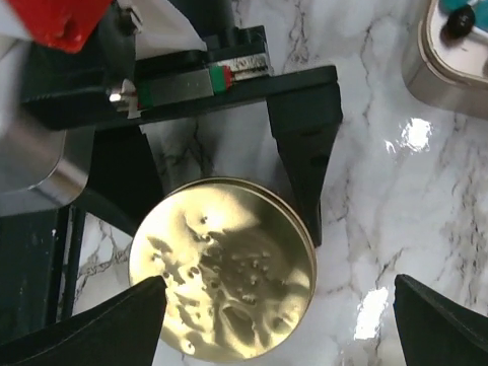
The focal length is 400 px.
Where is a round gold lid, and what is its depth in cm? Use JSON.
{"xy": [231, 249], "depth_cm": 17.1}
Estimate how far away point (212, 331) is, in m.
0.178
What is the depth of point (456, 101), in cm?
19.2
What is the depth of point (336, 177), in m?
0.228
